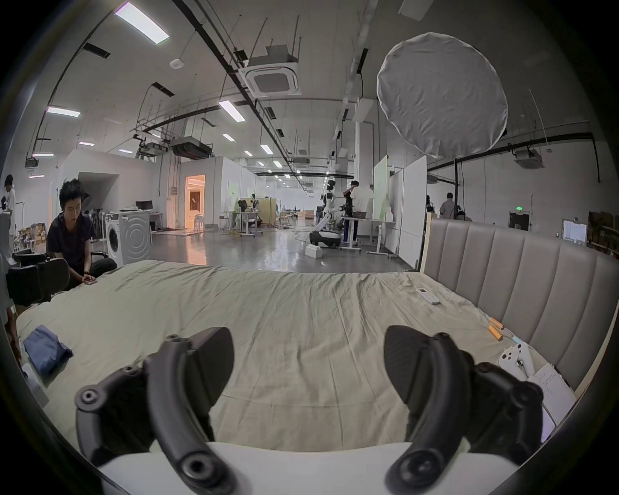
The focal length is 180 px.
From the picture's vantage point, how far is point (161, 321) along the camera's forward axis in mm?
423

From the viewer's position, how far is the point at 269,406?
24.5 cm

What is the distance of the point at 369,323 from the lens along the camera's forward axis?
538mm

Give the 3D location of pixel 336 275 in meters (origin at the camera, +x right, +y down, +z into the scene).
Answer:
(0.143, 0.151, 0.975)

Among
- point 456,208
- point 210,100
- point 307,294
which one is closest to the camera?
point 307,294

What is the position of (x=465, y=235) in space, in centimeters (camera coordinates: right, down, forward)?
(72.7, -5.8, 65.0)

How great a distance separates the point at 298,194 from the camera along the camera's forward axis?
716.9 cm

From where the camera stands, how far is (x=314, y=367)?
14.03 inches

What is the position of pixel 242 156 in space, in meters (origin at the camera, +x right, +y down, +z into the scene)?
(-2.958, -4.031, 7.130)

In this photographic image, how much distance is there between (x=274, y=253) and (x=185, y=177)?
595.2 cm

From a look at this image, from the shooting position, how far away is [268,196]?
723.7 cm

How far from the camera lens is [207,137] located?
5812mm

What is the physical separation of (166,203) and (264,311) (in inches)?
302.59

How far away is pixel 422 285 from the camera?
821 millimetres

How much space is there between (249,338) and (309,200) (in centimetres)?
706.4

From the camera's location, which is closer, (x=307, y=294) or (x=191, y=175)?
(x=307, y=294)

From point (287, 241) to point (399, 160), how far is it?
17.326 feet

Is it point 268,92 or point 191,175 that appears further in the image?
point 191,175

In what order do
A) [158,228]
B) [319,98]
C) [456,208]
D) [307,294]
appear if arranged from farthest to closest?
1. [158,228]
2. [319,98]
3. [456,208]
4. [307,294]

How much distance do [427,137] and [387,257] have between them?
291.9 centimetres

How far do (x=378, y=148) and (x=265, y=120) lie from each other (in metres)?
4.14

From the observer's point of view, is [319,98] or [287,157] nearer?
[319,98]

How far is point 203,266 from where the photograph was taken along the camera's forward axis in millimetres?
990
